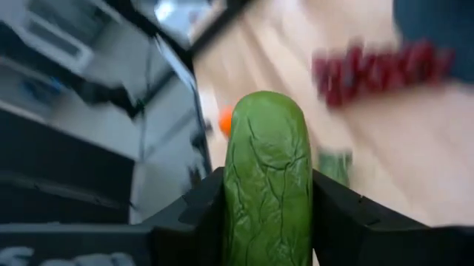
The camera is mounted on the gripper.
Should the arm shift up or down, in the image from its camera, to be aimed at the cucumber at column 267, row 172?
up
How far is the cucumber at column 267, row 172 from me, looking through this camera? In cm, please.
8.1 cm
